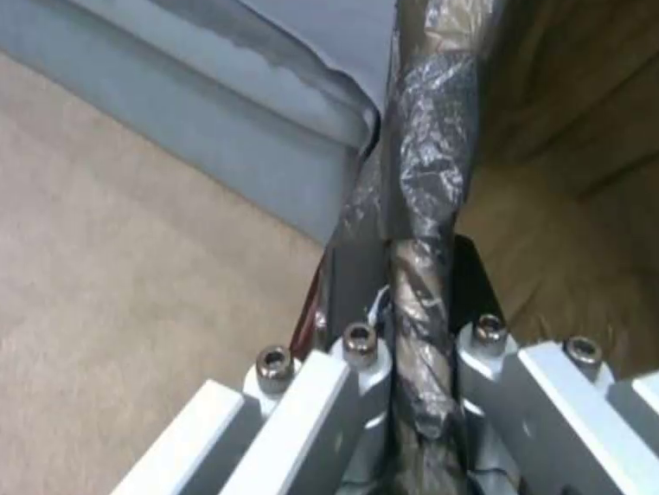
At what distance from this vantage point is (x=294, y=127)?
0.62 metres

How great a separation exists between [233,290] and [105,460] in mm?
239

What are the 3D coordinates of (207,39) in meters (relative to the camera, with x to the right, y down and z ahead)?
(-0.176, -0.225, 0.616)

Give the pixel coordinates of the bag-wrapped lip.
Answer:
[424, 331]

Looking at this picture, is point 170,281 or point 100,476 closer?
point 100,476

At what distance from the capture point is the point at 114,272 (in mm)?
646

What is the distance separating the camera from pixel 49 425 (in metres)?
0.51

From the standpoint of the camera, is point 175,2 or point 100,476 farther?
point 175,2

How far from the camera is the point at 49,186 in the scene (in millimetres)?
731

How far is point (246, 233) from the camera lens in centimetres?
72.8

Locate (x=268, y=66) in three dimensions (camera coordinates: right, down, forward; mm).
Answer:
(-82, -185, 581)

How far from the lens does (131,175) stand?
77.4 cm

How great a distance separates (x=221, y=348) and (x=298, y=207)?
0.21m

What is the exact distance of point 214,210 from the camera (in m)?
0.75

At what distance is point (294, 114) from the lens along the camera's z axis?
59.5 cm

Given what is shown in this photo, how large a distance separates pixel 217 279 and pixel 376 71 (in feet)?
1.11

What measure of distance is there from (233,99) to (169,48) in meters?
0.12
